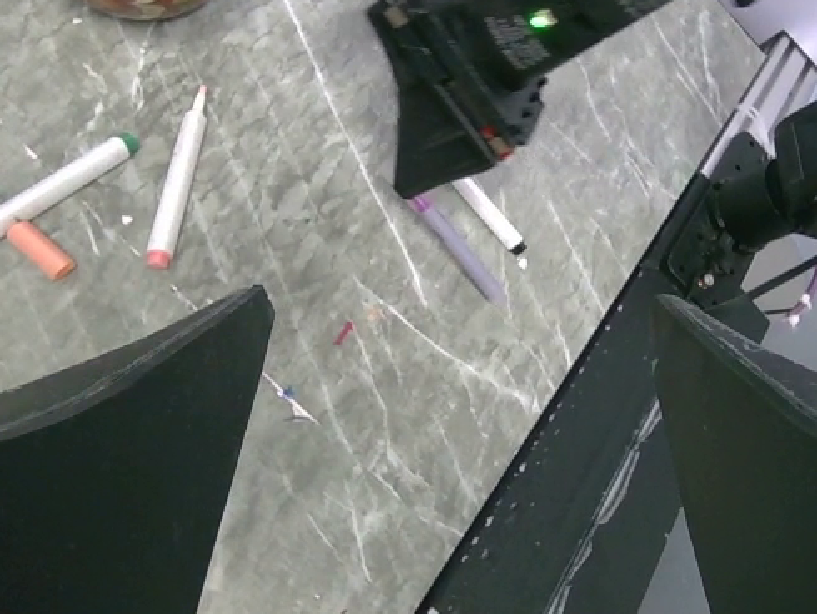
Scanning the image from left to right, is the white pen @ (192,132) passed before the white-barrelled pen @ (471,191)?
A. yes
B. no
A. yes
From the camera's view, to catch the white-barrelled pen @ (471,191) before it topples sideways into the white pen @ (192,132), put the support on its left or right side?
A. left
B. right
A. left
Would turning the camera right reduce the error in centring the pink cap @ (159,259)?
A. yes
B. no
B. no
If the photo is rotated 90 degrees clockwise, which ends up farther right: the white pen @ (192,132) or the pink cap @ (159,259)?
A. the white pen
B. the pink cap
A. the white pen
